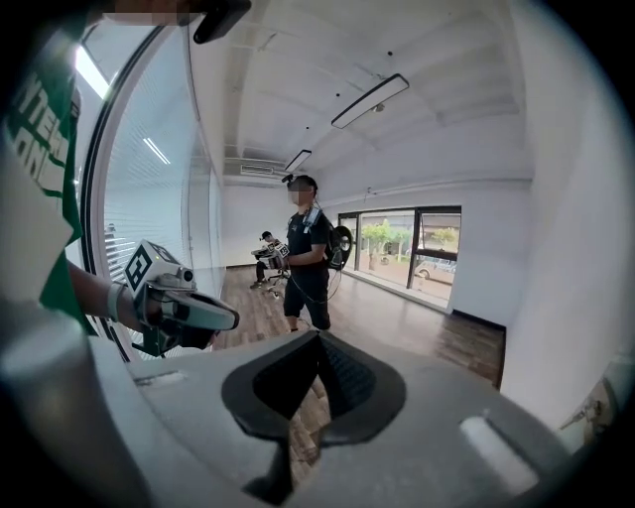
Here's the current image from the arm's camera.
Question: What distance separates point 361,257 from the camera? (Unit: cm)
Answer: Approximately 430.3 cm.

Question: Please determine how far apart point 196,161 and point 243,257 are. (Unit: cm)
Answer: Approximately 356.2 cm.

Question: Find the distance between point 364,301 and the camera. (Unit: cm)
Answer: Approximately 265.5 cm.

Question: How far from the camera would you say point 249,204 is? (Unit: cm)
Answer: Approximately 452.0 cm.

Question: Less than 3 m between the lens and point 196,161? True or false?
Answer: True.

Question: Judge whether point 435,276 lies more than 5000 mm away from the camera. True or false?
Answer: False.

